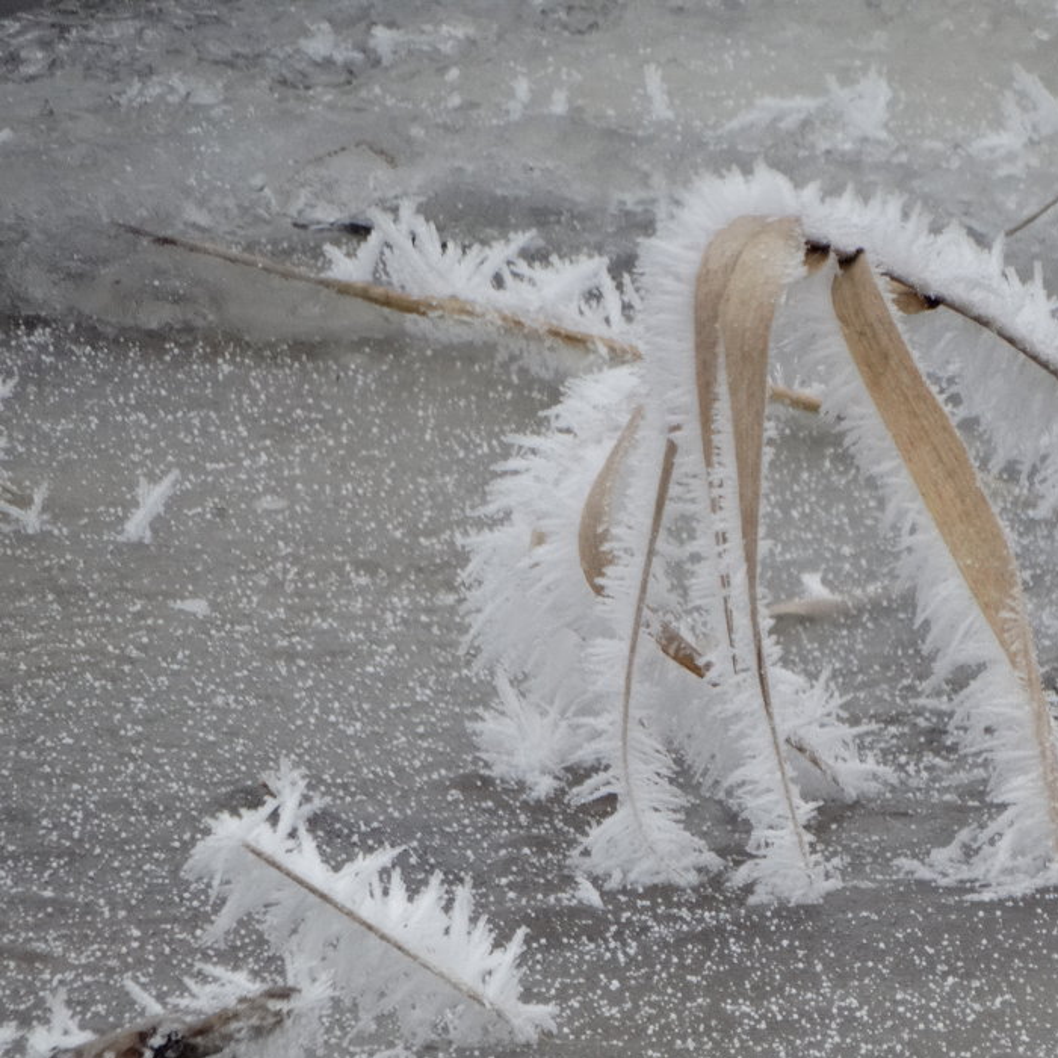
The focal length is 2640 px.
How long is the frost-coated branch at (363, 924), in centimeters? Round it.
approx. 9 centimeters

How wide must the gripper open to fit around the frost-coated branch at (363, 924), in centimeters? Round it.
approx. 3 centimeters

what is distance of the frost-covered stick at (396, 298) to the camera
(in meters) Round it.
approx. 0.88 meters

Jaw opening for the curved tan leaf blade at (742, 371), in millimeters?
approx. 15 millimeters

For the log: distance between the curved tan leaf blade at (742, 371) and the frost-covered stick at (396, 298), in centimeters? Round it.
approx. 28 centimeters

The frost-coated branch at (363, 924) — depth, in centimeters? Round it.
approx. 62 centimeters

